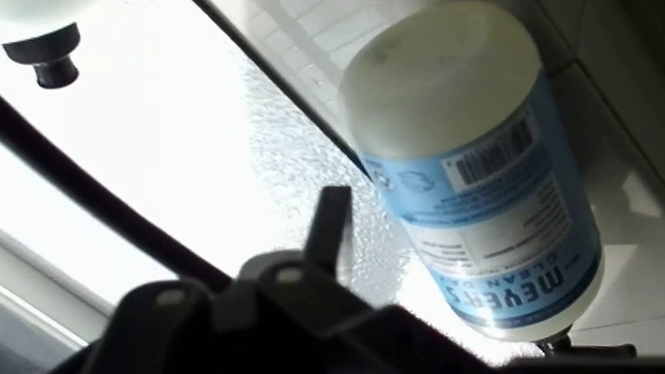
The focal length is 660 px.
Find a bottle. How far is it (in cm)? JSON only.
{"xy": [457, 138], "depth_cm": 18.9}
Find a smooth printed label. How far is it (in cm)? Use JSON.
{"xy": [486, 201], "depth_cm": 20.1}
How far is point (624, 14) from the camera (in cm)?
30.6
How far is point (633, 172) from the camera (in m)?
0.264
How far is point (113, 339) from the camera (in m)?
0.097
